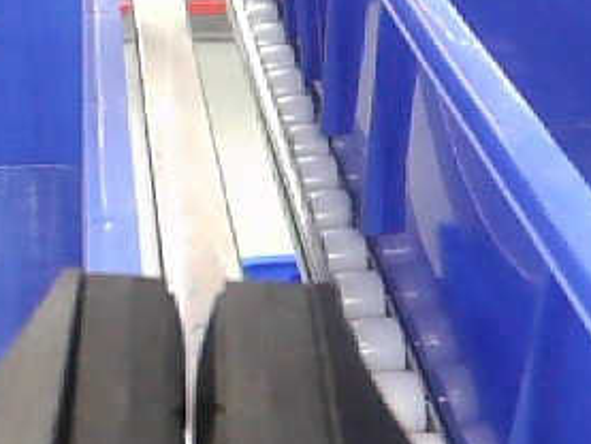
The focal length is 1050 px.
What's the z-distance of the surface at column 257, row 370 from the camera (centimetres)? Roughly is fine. 10 cm
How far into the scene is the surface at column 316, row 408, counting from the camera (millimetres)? 96 mm
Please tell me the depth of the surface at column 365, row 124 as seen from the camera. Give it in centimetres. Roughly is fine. 57 cm
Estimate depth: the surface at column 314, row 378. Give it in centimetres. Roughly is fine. 10 cm
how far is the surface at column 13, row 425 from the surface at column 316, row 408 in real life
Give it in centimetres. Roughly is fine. 3 cm
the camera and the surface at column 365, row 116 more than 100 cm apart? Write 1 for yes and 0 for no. 0
